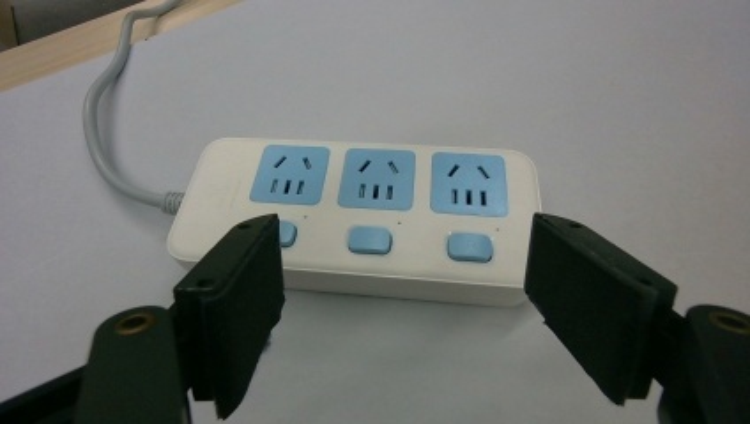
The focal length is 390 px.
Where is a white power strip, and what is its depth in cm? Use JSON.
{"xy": [404, 216], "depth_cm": 17.1}
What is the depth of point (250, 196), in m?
0.18
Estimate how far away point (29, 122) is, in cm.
26.0
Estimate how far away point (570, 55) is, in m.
0.27
